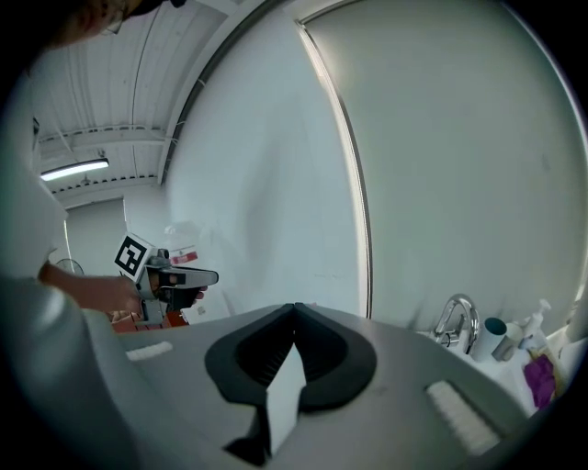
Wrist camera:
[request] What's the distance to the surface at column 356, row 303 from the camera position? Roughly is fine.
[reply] Approx. 0.43 metres.
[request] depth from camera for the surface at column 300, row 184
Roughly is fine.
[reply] Approx. 0.45 metres.
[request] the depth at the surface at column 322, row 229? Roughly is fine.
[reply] Approx. 0.44 metres.
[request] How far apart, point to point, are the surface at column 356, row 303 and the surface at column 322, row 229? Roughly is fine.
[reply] Approx. 0.28 metres.
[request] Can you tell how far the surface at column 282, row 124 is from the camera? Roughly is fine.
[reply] Approx. 0.44 metres.
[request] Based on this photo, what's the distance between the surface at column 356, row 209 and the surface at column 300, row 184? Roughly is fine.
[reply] Approx. 0.20 metres.
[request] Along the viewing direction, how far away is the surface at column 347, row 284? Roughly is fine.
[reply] Approx. 0.43 metres.
